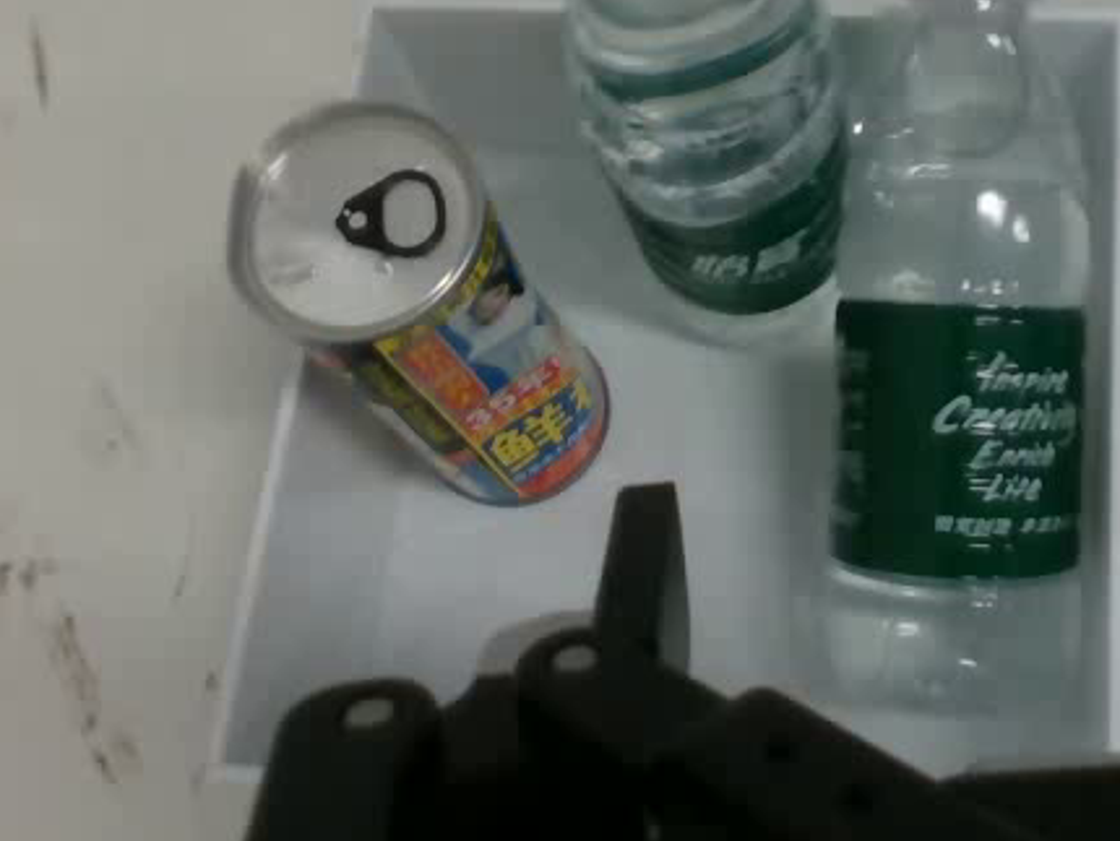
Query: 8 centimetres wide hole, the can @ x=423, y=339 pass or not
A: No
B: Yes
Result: B
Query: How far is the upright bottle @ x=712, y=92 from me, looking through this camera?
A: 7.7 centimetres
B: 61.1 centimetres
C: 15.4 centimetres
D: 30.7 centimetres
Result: D
